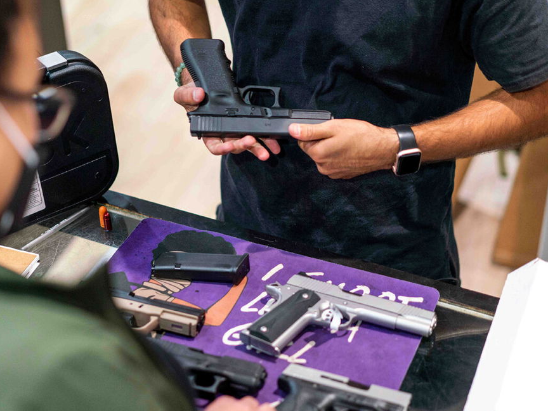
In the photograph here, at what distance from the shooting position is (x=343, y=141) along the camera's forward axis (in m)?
1.23

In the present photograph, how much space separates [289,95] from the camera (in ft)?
4.36

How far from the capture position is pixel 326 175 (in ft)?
4.36

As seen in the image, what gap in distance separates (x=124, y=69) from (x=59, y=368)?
3586 millimetres

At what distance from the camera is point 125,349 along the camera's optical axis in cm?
55

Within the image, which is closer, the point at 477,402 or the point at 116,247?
the point at 477,402

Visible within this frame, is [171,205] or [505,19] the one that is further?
[171,205]

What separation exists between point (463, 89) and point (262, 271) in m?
0.56

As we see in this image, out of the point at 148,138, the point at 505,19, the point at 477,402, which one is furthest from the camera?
the point at 148,138

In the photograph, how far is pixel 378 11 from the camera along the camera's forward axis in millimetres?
1201

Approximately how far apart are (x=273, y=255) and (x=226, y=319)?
0.20 meters

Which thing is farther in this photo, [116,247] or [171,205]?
[171,205]

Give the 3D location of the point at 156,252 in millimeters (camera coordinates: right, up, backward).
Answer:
(-227, -92, -1246)

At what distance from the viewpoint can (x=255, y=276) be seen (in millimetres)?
1199

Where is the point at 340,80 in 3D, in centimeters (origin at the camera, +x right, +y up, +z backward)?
(13, 24, -127)

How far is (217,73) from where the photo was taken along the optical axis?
4.36 ft

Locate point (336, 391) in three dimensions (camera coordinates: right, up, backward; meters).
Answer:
(0.09, -0.26, -0.91)

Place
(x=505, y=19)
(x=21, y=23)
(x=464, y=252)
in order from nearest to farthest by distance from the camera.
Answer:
1. (x=21, y=23)
2. (x=505, y=19)
3. (x=464, y=252)

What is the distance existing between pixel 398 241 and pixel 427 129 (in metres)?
0.26

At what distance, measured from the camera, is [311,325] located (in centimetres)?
108

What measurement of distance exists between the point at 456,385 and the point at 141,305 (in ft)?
1.68

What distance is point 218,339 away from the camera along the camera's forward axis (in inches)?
41.6

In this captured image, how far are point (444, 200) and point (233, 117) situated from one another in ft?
1.64
